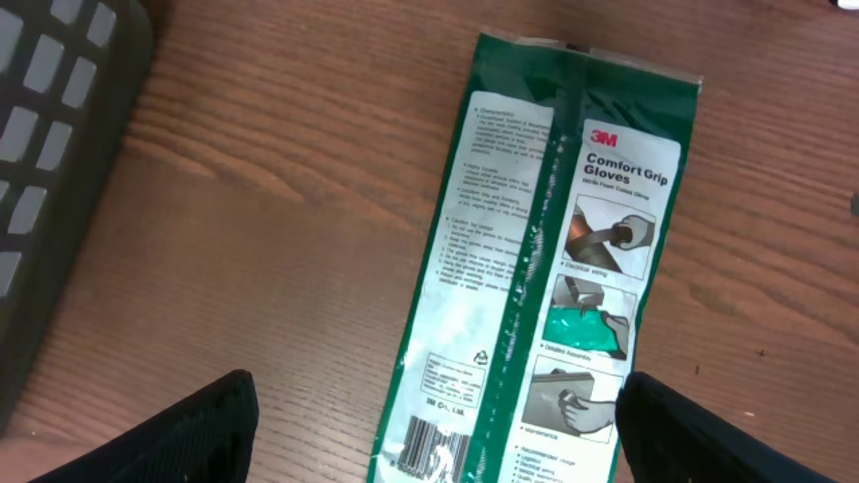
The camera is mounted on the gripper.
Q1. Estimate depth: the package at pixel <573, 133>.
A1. 0.255 m

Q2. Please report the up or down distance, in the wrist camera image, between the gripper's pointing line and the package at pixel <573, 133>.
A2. up: 0.017 m

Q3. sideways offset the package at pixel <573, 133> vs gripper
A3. right: 0.083 m

